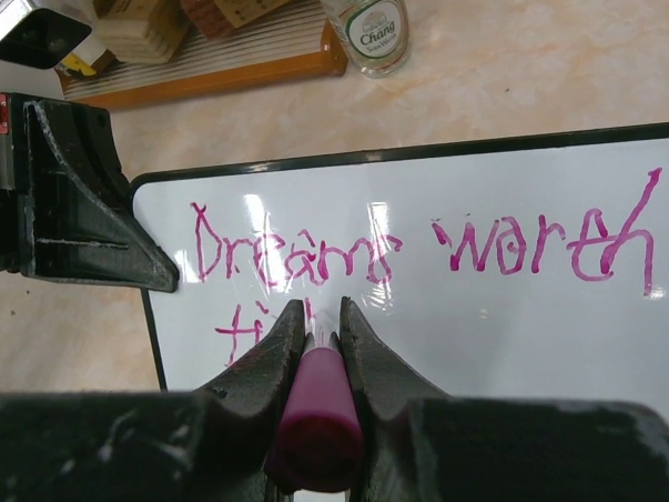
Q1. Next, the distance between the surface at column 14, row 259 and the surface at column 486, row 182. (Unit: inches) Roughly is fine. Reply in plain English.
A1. Roughly 10 inches.

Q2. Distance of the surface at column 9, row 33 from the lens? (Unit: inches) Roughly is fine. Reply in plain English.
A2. Maybe 9 inches.

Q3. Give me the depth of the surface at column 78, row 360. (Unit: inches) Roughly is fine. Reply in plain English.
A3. 17 inches or so.

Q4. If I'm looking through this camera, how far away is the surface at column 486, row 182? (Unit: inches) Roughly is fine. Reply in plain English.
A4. That's 7 inches.

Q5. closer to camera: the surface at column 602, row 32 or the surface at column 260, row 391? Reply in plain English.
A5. That's the surface at column 260, row 391.

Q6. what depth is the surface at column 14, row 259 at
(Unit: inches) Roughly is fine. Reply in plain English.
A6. 9 inches, roughly.

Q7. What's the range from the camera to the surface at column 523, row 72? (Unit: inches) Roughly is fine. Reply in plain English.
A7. The surface at column 523, row 72 sits about 14 inches away.

